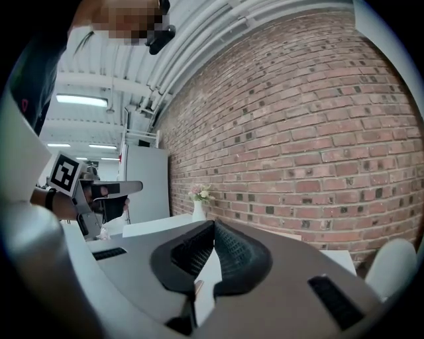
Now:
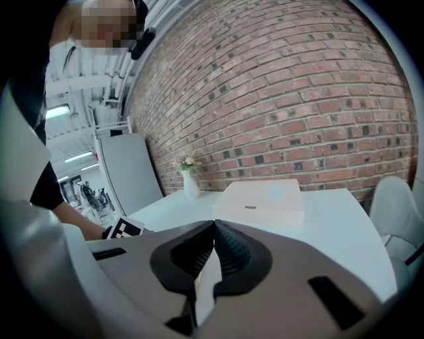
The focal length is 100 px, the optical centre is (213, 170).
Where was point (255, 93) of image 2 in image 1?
[278, 147]
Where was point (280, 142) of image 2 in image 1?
[293, 198]
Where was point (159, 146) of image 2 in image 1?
[179, 168]
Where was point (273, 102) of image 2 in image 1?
[294, 159]
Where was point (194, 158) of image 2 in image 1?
[209, 191]
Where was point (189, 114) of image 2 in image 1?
[214, 150]
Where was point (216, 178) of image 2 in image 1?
[225, 215]
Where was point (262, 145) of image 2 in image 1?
[275, 197]
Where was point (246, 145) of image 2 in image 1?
[259, 194]
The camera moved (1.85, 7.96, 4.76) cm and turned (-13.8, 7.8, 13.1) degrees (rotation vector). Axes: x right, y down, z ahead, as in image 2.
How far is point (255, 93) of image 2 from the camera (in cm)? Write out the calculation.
In image 1: (278, 147)
Lens distortion: too large to triangulate
Depth ≈ 39.8 cm
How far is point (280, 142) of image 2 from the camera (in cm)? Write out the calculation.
In image 1: (293, 198)
Lens distortion: too large to triangulate
Depth ≈ 40.9 cm
